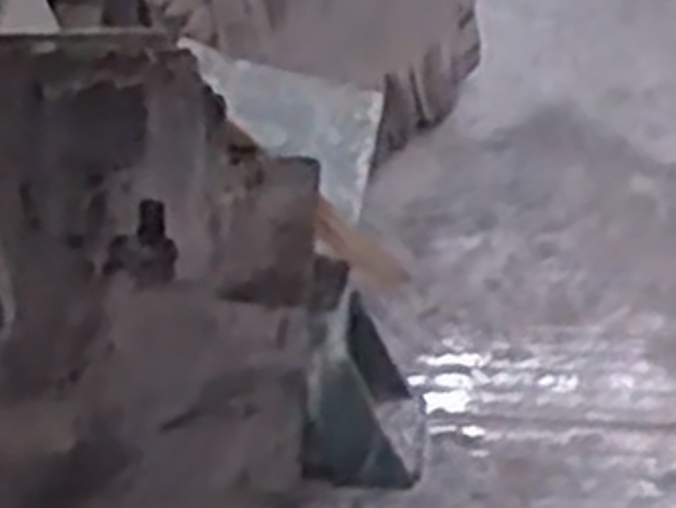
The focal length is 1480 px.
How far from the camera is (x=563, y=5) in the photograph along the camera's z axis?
2130 millimetres

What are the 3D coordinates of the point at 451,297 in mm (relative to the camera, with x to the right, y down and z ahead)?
(134, 51, 1750)

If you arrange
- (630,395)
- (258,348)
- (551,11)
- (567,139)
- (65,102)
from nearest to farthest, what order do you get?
(65,102) → (258,348) → (630,395) → (567,139) → (551,11)

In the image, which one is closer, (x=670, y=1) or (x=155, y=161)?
(x=155, y=161)

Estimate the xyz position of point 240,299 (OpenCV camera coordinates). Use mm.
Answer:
(-86, 40, 1311)

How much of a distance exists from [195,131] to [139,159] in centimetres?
5.3

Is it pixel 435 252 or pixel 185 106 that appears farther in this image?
pixel 435 252

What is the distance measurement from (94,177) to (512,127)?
2.827ft

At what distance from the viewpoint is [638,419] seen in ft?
5.39

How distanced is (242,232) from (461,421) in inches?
18.98

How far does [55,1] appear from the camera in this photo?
1463mm

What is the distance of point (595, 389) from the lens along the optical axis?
1706mm

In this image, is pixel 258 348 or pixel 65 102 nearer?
pixel 65 102

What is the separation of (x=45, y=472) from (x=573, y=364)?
62.7cm

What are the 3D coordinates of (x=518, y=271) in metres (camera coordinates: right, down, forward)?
(0.216, 0.020, 1.773)

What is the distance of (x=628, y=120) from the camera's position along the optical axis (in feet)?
6.42

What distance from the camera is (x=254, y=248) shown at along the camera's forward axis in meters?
1.26

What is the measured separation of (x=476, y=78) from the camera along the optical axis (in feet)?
6.56

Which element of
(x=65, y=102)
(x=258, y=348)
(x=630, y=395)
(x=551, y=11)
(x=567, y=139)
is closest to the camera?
(x=65, y=102)

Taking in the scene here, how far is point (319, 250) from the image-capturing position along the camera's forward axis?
4.255 ft

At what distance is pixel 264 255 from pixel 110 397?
0.23 metres

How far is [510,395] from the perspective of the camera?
1.70 meters

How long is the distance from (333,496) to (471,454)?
16.4 cm
